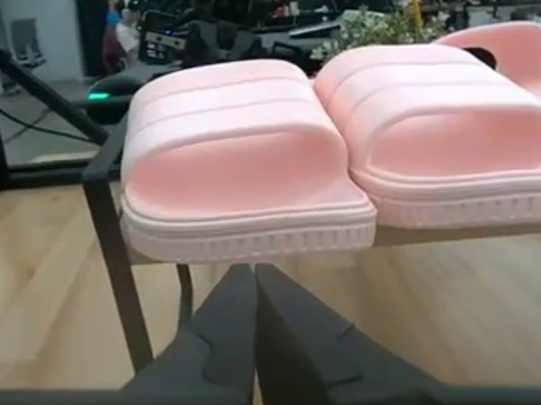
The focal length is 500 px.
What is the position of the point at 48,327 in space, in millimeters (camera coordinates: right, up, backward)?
(-188, -106, -405)

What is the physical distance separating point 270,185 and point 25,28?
6.13m

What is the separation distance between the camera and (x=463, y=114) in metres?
0.21

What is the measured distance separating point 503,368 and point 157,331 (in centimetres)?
24.8

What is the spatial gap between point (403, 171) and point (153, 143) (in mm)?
101

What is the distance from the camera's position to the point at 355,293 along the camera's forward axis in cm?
44.6

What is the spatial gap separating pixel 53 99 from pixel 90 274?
13.49 inches

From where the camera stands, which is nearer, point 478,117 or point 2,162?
point 478,117

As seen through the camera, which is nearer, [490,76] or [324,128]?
[324,128]

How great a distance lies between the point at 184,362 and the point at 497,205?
0.489 feet

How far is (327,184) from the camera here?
0.20 m

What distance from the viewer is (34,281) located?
1.569 ft

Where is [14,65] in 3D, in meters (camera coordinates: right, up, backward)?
(-0.370, 0.199, -0.681)

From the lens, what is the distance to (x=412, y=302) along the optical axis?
43.3cm

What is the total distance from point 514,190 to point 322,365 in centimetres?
14.0

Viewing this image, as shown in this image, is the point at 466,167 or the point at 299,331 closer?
the point at 299,331

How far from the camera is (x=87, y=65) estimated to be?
564.5 centimetres

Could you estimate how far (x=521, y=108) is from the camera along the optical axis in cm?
22.1

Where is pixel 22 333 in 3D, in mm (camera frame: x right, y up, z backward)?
(-208, -110, -399)

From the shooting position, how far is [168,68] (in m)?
0.56

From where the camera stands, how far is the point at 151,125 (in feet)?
0.65

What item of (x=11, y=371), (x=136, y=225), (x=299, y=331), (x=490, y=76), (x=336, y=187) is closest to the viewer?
(x=299, y=331)

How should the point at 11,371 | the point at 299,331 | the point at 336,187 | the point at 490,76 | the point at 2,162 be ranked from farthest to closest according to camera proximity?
the point at 2,162 → the point at 11,371 → the point at 490,76 → the point at 336,187 → the point at 299,331
